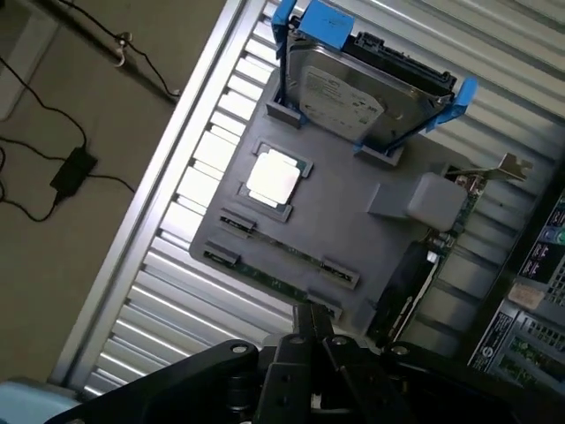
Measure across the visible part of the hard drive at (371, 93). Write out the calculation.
True size ≈ 9.9 cm
Edge pixels: (287, 52), (428, 121)
Apparent size = √((428 - 287)² + (121 - 52)²) = 157 px
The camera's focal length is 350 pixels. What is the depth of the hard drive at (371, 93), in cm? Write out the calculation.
Depth = focal length · true size / apparent size = 350 · 9.9 / 157 = 22.1 cm
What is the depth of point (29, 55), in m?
1.170
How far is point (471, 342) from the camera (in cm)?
33.2
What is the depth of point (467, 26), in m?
0.339
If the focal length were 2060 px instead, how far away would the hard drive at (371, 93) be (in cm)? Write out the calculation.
Depth = focal length · true size / apparent size = 2060 · 9.9 / 157 = 129.9 cm
